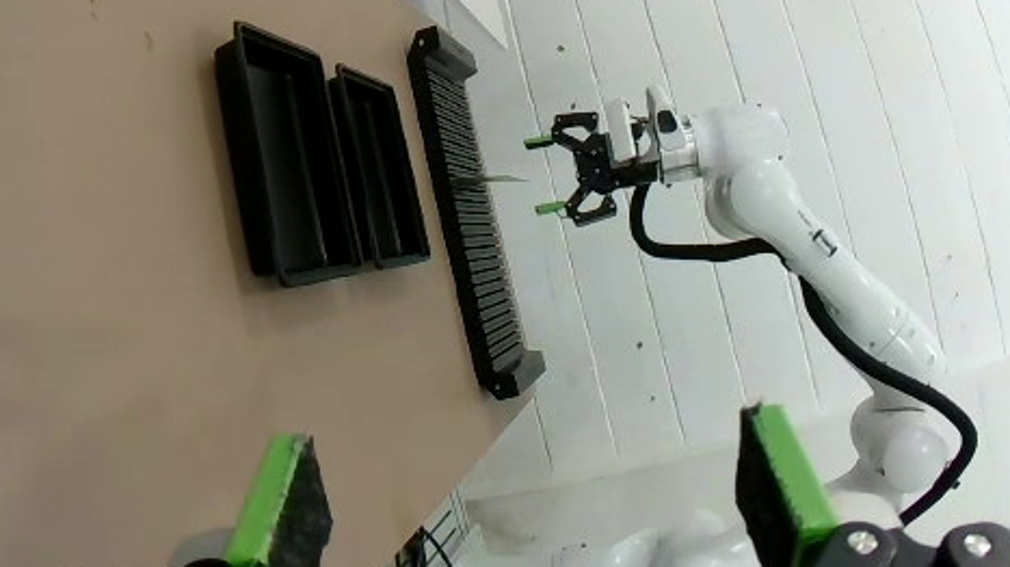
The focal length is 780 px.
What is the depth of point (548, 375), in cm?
211.8
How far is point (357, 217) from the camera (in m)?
0.67
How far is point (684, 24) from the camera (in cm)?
210.9
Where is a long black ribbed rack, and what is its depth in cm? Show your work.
Position in the image: (437, 61)
Edge pixels: (430, 28), (516, 395)
Apparent size = sqrt((516 - 430)^2 + (395 - 28)^2) = 377 px
Actual size ≈ 47.0 cm
Depth = focal length * actual size / apparent size = 780 * 47.0 / 377 = 97.2 cm
